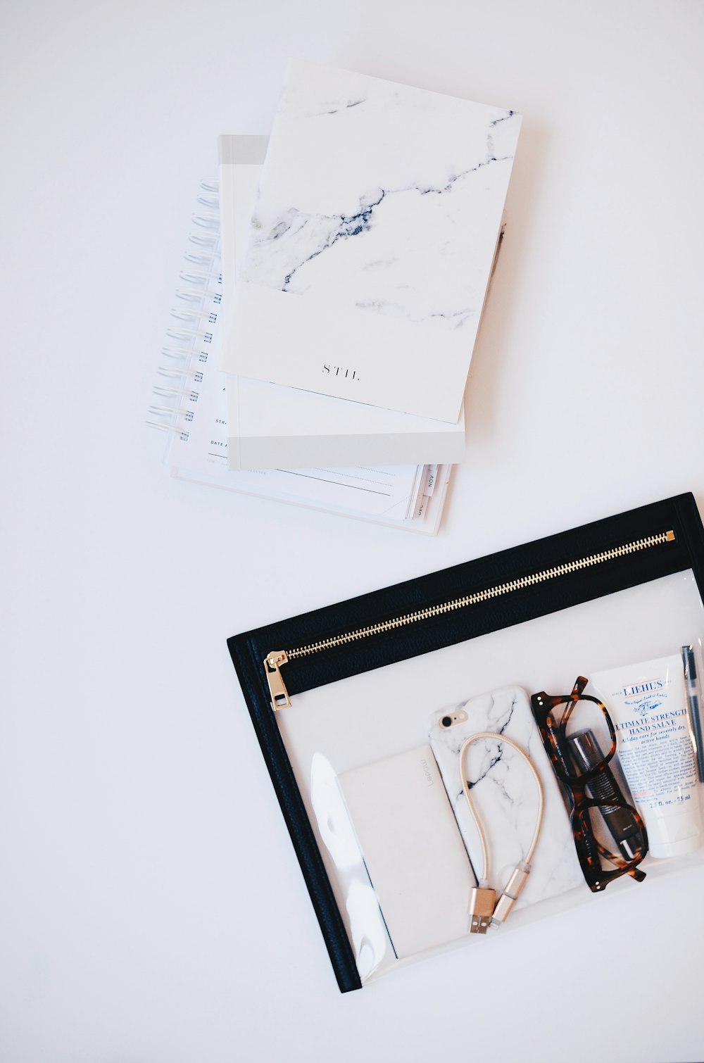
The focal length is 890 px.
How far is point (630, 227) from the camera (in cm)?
63.5
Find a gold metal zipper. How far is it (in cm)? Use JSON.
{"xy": [443, 608], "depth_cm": 60.8}
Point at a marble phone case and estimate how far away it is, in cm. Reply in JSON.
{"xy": [507, 793], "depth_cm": 59.3}
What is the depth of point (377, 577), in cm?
63.4
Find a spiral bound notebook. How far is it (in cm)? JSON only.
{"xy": [208, 410], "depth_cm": 61.4}
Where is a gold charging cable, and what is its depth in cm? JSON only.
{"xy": [521, 871], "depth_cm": 58.8}
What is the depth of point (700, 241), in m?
0.635
